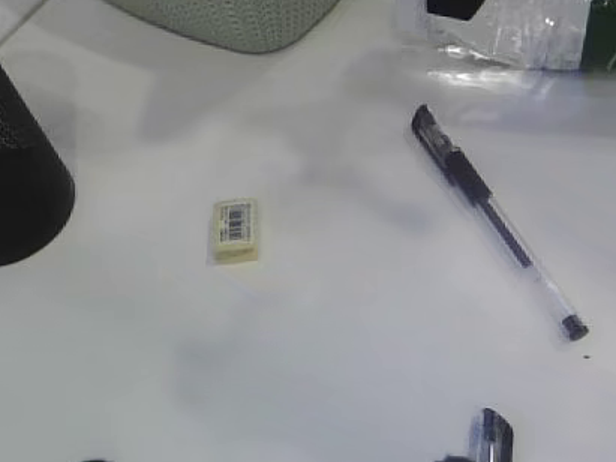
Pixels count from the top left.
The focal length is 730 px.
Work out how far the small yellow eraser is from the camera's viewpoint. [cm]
37.9 cm
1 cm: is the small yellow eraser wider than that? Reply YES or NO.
YES
